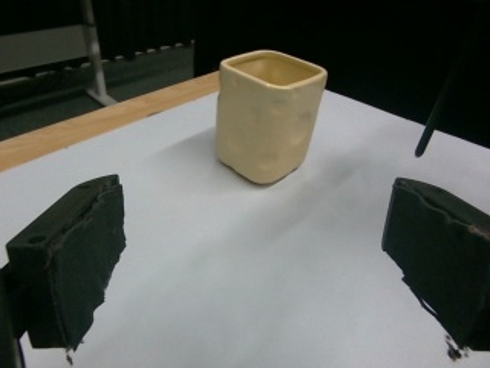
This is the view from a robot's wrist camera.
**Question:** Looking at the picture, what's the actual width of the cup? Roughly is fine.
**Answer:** Roughly 10 cm.

